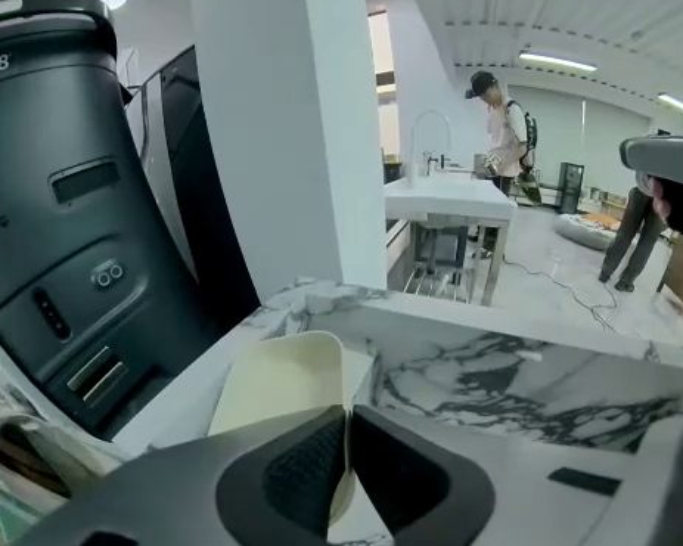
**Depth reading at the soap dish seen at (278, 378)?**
13.9 centimetres

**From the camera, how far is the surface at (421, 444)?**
6.0 centimetres

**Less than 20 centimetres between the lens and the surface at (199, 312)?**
No

